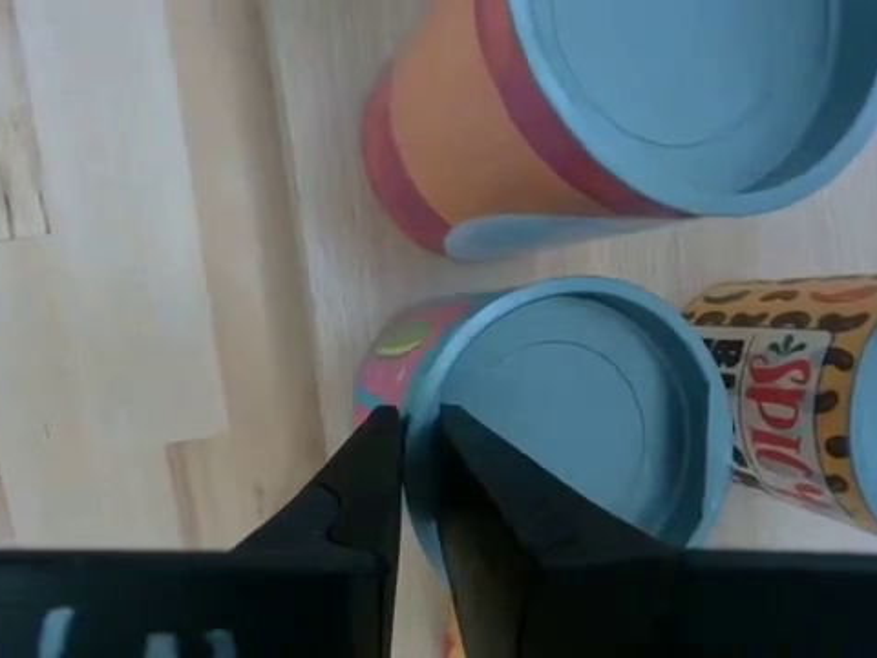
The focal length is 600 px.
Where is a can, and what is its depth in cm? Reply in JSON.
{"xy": [821, 344], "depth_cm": 13.3}
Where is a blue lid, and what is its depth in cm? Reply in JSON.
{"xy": [720, 97], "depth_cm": 8.9}
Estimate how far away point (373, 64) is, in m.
0.154
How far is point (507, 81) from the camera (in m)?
0.084
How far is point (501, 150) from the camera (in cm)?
9.4
